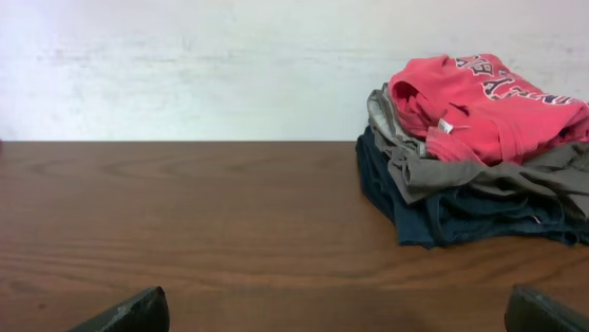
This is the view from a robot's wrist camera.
> lateral delta fingertips to the red fabric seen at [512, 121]
(Unit: mm) A rough figure will do.
Right 176 mm
> How far must I push the gripper forward so the fingertips line up with the grey garment seen at [568, 174] (mm)? A rough figure will do.
254 mm
> is the gripper right of the grey garment seen at [568, 174]
Answer yes or no.
No
